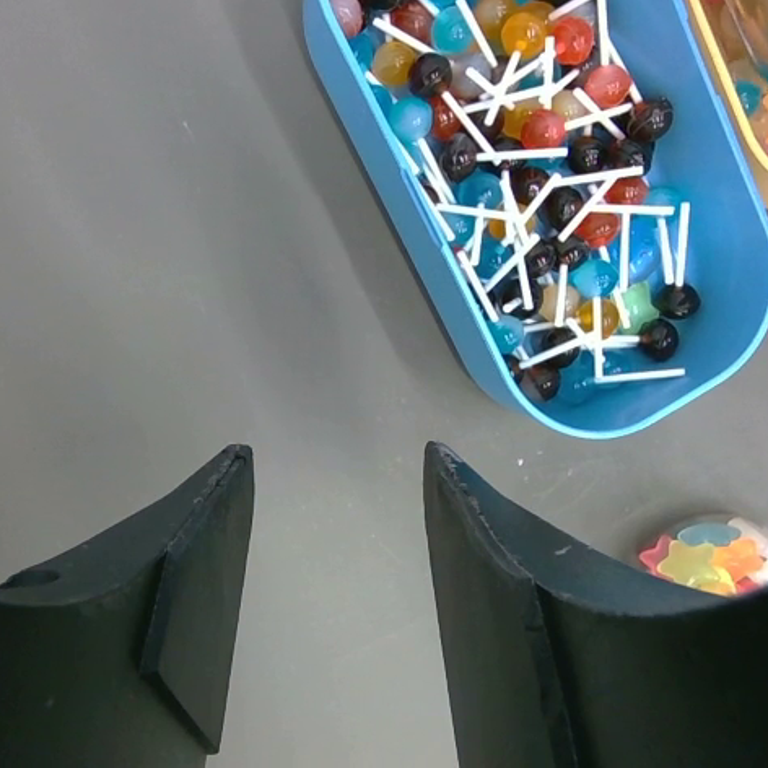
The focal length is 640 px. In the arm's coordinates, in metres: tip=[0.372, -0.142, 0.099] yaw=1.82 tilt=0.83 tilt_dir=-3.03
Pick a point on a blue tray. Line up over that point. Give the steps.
Blue tray: at (633, 414)
Going straight down, the gripper lands at: (305, 421)
Gap right in the image ≈ 0.106 m
Gap up in the image ≈ 0.004 m
Image right, in the arm's axes = (cos(yaw), sin(yaw)) = (cos(1.82), sin(1.82)) = (-0.247, 0.969)
Image up, in the arm's axes = (-sin(yaw), cos(yaw)) = (-0.969, -0.247)
Move = gap right × image right + gap up × image up = 0.106 × (-0.247, 0.969) + 0.004 × (-0.969, -0.247) = (-0.030, 0.102) m
Target = tip + move = (0.372, -0.142) + (-0.030, 0.102) = (0.342, -0.040) m
Length of the move = √((-0.030)² + 0.102²) = 0.106 m
Lined up before moving (within 0.02 m)? 0.106 ≥ 0.02, so no
